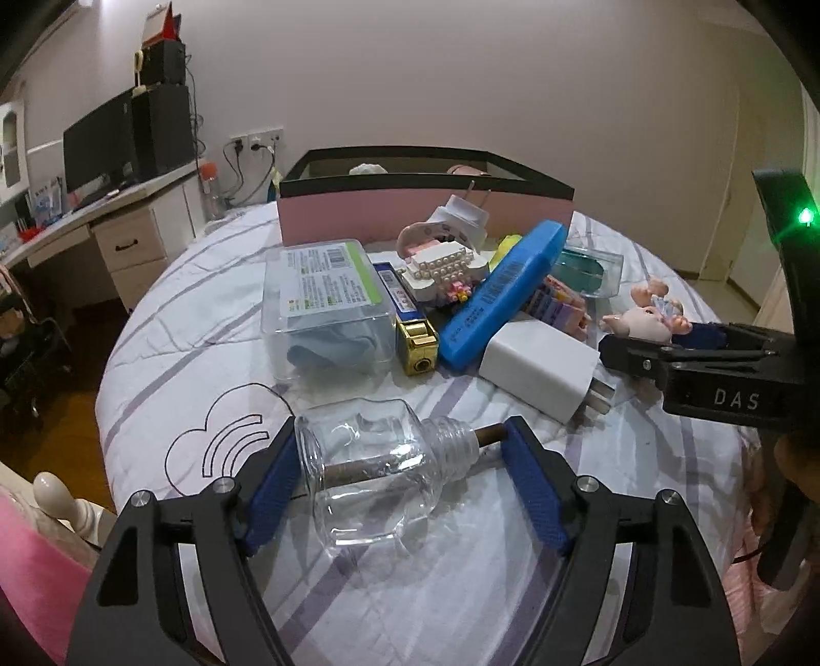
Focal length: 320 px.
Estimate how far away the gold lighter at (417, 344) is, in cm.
14.5
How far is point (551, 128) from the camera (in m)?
1.202
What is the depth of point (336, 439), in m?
0.107
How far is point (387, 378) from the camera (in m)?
0.141
